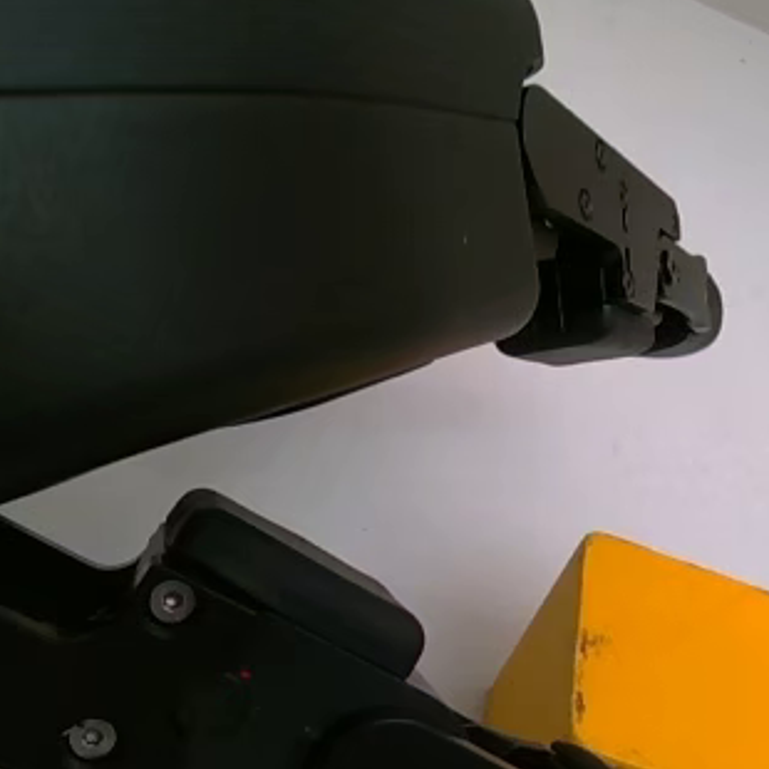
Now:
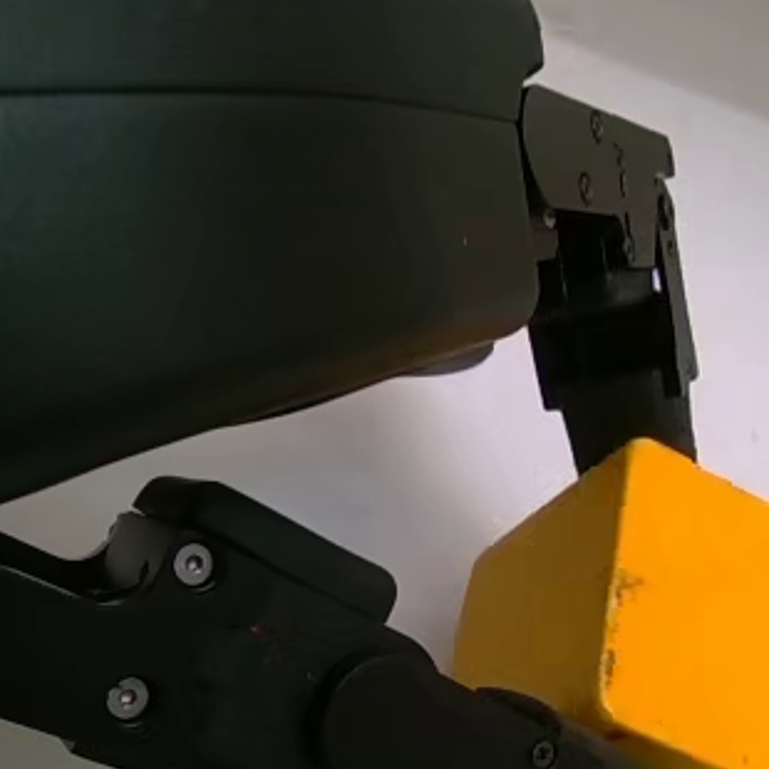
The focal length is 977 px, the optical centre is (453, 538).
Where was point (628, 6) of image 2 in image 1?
out of view
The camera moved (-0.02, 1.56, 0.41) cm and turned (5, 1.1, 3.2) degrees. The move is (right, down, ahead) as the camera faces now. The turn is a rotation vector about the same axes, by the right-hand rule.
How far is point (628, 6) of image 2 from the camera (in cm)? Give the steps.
In image 1: out of view, so can't triangulate
Depth by eye ≈ 50.0 cm
